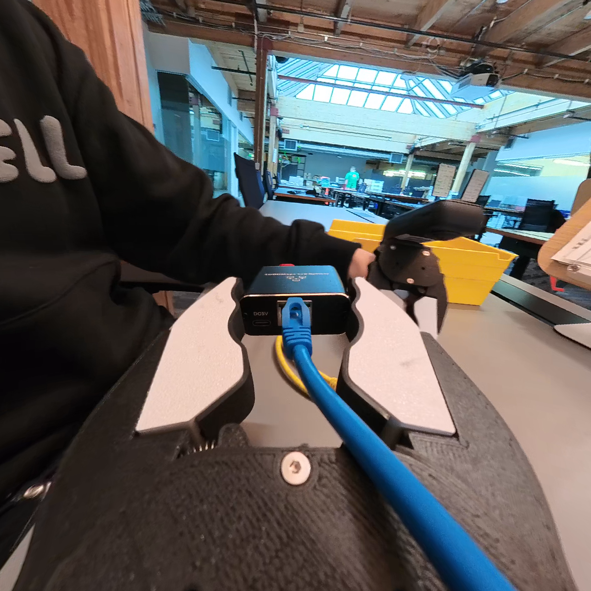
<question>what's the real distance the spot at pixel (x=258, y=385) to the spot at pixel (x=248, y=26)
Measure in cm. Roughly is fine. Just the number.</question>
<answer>587</answer>
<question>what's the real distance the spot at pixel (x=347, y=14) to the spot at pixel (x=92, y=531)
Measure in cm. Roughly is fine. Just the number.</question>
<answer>556</answer>
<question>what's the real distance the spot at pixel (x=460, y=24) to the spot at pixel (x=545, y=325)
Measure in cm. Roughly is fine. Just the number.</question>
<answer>605</answer>
